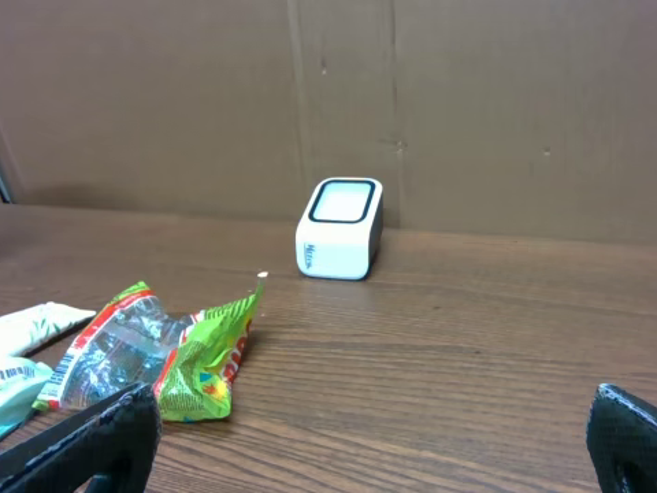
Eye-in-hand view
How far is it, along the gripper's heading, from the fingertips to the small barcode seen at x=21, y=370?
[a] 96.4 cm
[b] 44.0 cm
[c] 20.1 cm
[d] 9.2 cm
[c]

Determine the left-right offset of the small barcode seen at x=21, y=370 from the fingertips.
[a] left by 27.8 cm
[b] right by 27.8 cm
[a]

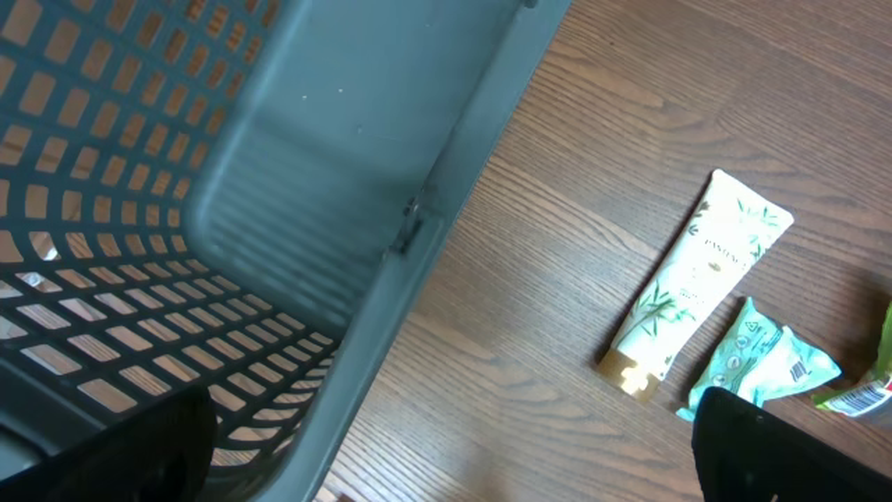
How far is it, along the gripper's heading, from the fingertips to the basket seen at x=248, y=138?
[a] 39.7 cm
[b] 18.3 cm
[a]

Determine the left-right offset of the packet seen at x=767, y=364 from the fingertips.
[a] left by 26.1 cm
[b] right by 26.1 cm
[b]

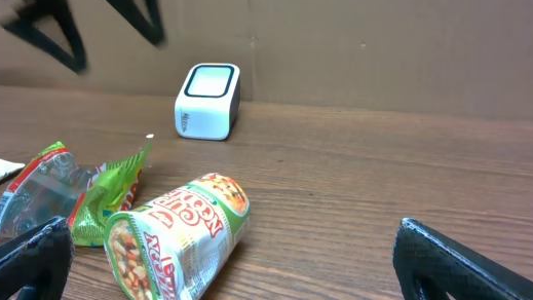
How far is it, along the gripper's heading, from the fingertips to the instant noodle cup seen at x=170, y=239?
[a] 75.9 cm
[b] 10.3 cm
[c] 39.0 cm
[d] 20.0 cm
[b]

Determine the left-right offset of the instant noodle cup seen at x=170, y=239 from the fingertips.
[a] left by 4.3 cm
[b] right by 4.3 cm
[a]

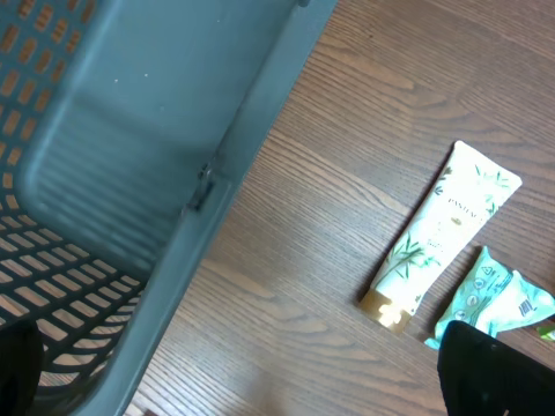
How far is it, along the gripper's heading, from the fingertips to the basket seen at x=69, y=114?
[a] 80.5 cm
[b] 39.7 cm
[b]

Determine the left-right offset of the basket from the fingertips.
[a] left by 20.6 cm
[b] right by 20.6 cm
[a]

